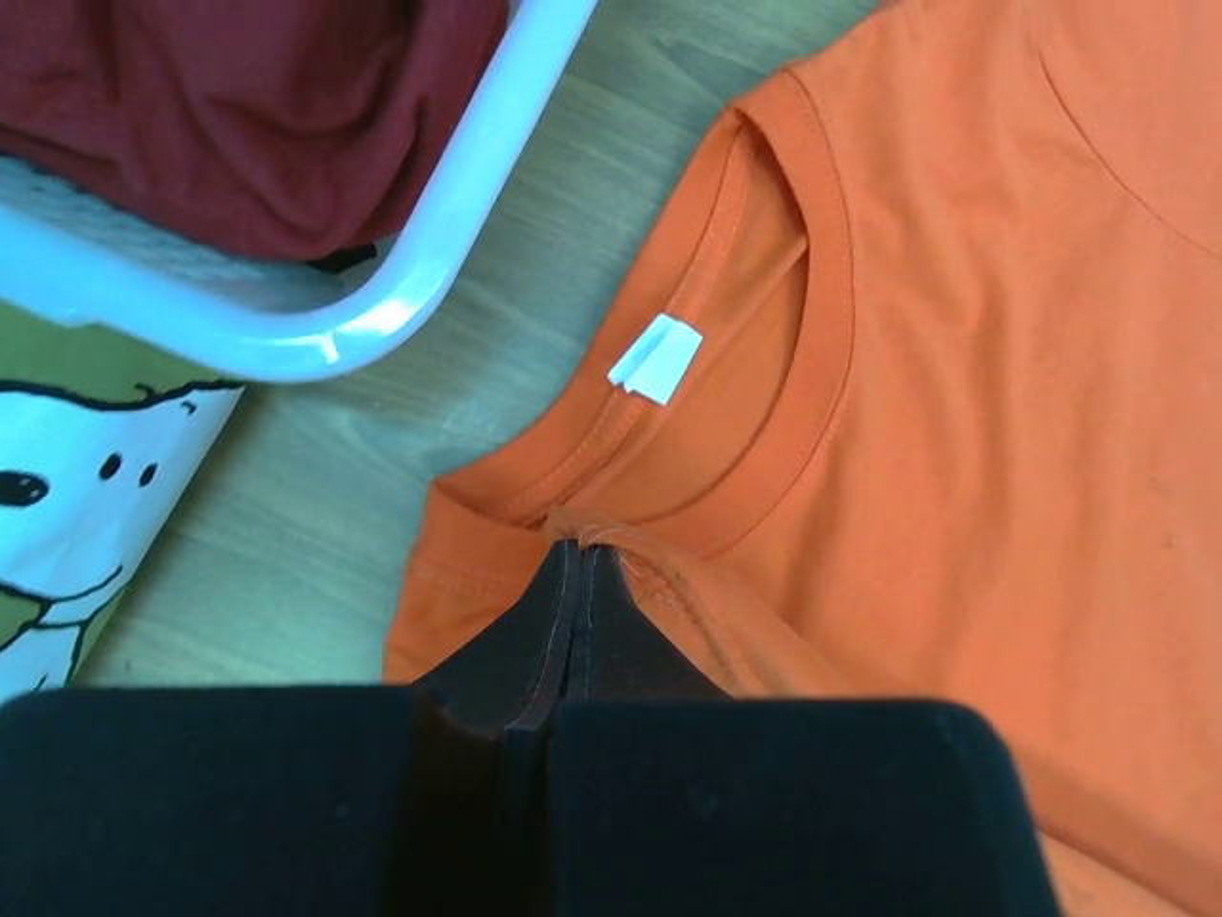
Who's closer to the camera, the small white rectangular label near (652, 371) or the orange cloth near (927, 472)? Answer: The small white rectangular label
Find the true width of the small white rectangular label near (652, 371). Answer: About 20 mm
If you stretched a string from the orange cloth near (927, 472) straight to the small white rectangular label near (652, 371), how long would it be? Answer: About 121 mm
